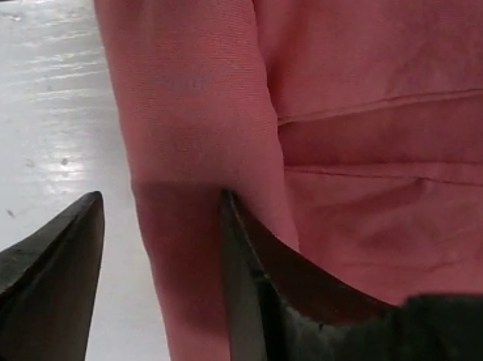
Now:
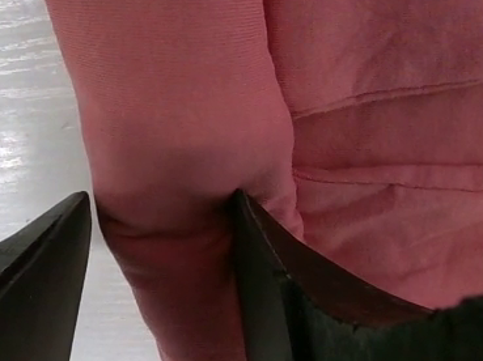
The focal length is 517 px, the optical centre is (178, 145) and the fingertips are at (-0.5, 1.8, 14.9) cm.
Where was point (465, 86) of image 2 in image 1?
out of view
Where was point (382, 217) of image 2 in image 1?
[413, 210]
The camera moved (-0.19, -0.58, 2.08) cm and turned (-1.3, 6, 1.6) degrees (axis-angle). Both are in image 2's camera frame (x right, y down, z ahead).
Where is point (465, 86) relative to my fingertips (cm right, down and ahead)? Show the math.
Same point in image 1: out of view, so can't triangulate
Depth by eye ≈ 13.9 cm
Right of the camera = (x − centre x) × depth ÷ focal length = (465 − 178) × 13.9 ÷ 517 = 7.7 cm
Down from the camera = (y − centre y) × depth ÷ focal length = (86 − 145) × 13.9 ÷ 517 = -1.6 cm
From the fingertips = (right, down, depth) − fingertips = (7.7, -1.6, 13.9) − (-0.5, 1.8, 14.9) = (8.2, -3.4, -1.0) cm
Between the fingers? no
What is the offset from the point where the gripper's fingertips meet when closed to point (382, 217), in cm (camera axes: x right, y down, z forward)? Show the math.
Same point in image 1: (413, 210)
Lens distortion: small
Without the rotation = (413, 210) rotated by (1.3, -6, -1.6) degrees = (351, 190)
Shift in x = 351 − 382 = -31 px
Pixels from centre = 351 − 178 = 173 px
Depth = (focal length × move right − pixels from centre × move ahead) ÷ shift = (517 × (-0.19) − 173 × 2.08) ÷ (-31) = (-98.23 − 359.84) ÷ (-31) = -458.07 ÷ (-31) = 14.8 cm
Right of the camera = (x − centre x) × depth ÷ focal length = (382 − 178) × 14.8 ÷ 517 = 5.8 cm
Down from the camera = (y − centre y) × depth ÷ focal length = (217 − 145) × 14.8 ÷ 517 = 2.1 cm
From the fingertips = (right, down, depth) − fingertips = (5.8, 2.1, 14.8) − (-0.5, 1.8, 14.9) = (6.3, 0.3, -0.1) cm
Between the fingers? no
